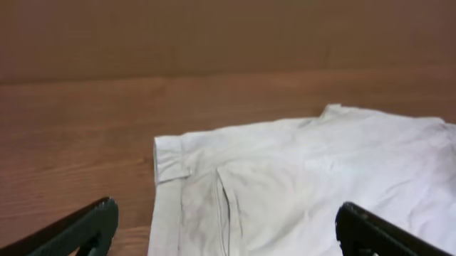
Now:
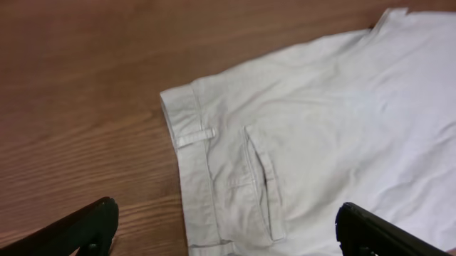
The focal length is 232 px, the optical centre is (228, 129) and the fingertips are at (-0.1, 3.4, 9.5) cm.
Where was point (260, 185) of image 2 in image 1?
[224, 215]
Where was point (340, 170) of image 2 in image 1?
[297, 210]
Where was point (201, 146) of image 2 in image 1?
[178, 182]
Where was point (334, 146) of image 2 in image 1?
[291, 191]
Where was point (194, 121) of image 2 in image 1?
[176, 163]
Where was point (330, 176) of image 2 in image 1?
[287, 215]
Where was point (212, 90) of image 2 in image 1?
[195, 141]
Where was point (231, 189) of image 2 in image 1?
[197, 218]
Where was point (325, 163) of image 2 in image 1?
[282, 203]
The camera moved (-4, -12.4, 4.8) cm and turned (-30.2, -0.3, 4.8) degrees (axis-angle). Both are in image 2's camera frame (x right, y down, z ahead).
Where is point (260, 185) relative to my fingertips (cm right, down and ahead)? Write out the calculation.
Match in image 1: (224, 215)
Lens distortion: small
Corrected for the turn = (224, 215) rotated by (30.2, 0.3, -4.8) degrees = (227, 89)
Disparity in y = 89 - 185 = -96 px
Pixels from centre = 89 - 129 = -40 px
Depth = (focal length * move down - pixels from centre * move ahead) / disparity = (232 * (-12.4) - (-40) * 4.8) / (-96) = (-2876.8 - (-192)) / (-96) = -2684.8 / (-96) = 28.0 cm
Right of the camera = (x - centre x) * depth / focal length = (260 - 228) * 28.0 / 232 = 3.9 cm
Down from the camera = (y - centre y) * depth / focal length = (185 - 129) * 28.0 / 232 = 6.8 cm
Offset = (right, down, depth) - fingertips = (3.9, 6.8, 28.0) - (-0.1, 3.4, 9.5) = (4.0, 3.4, 18.5) cm
If I closed now, would that point be between the fingertips? no
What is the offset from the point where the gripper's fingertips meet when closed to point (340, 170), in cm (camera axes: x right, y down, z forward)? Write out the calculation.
Match in image 1: (297, 210)
Lens distortion: small
Corrected for the turn = (297, 210) rotated by (30.2, 0.3, -4.8) degrees = (297, 78)
Disparity in y = 78 - 170 = -92 px
Pixels from centre = 78 - 129 = -51 px
Depth = (focal length * move down - pixels from centre * move ahead) / disparity = (232 * (-12.4) - (-51) * 4.8) / (-92) = (-2876.8 - (-244.8)) / (-92) = -2632 / (-92) = 28.6 cm
Right of the camera = (x - centre x) * depth / focal length = (340 - 228) * 28.6 / 232 = 13.8 cm
Down from the camera = (y - centre y) * depth / focal length = (170 - 129) * 28.6 / 232 = 5.1 cm
Offset = (right, down, depth) - fingertips = (13.8, 5.1, 28.6) - (-0.1, 3.4, 9.5) = (13.9, 1.7, 19.1) cm
If I closed now, would that point be between the fingertips? no
